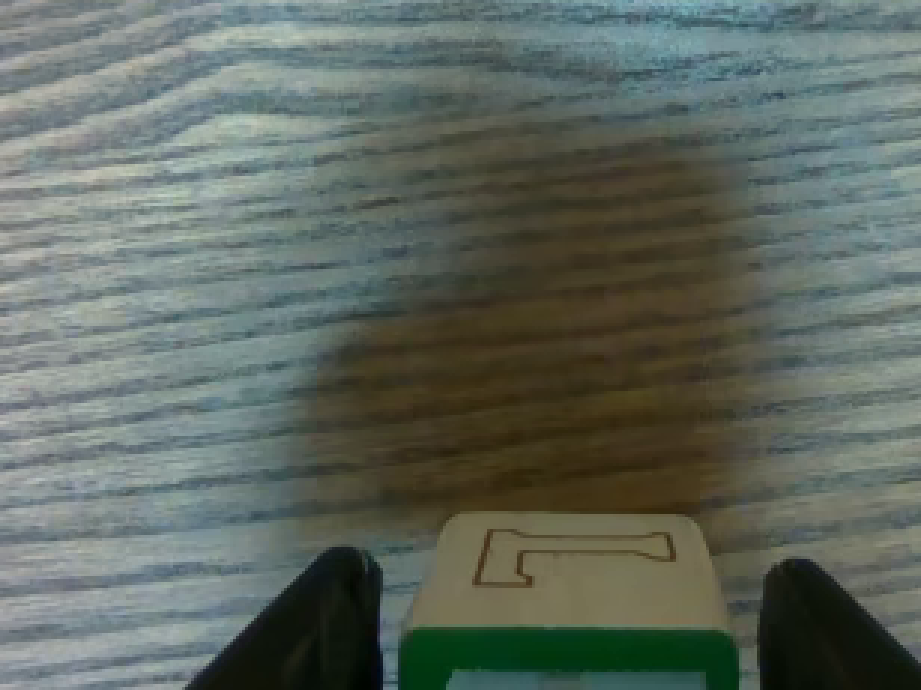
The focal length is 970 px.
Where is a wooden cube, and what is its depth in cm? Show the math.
Pixel: (566, 652)
Endpoints: (402, 652), (734, 652)
Apparent span = 734 − 402 = 332 px
Actual span ≈ 2.5 cm
Depth = focal length × actual span / apparent span = 970 × 2.5 / 332 = 7.3 cm
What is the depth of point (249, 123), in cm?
10.8
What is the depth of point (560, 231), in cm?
11.0
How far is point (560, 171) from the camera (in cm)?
10.9
